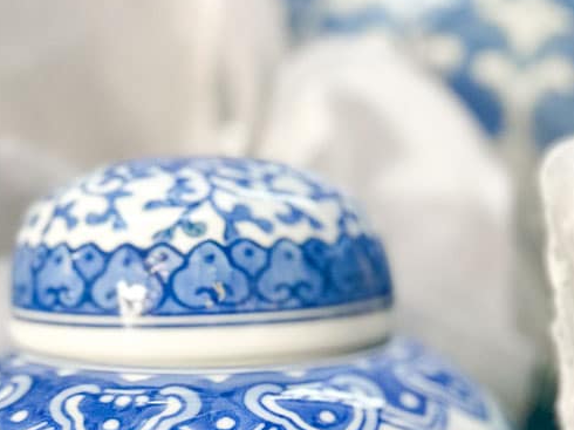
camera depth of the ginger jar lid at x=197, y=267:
364 mm.
